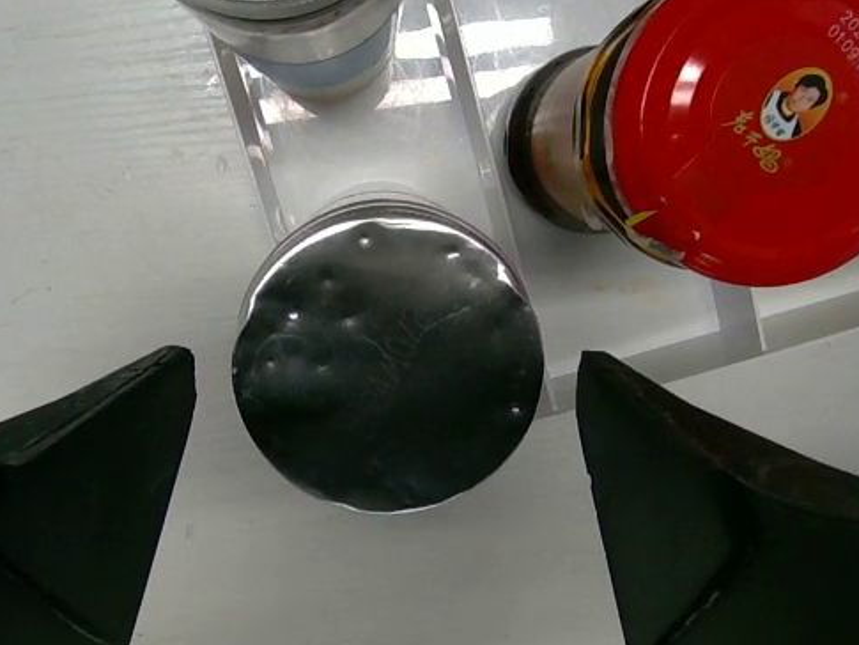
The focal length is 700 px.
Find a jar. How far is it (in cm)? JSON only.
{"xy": [390, 364], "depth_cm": 12.3}
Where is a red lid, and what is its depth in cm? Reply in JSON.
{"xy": [771, 116], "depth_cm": 13.4}
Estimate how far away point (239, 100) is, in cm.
26.1
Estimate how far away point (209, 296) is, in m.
0.274
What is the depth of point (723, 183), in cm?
13.6
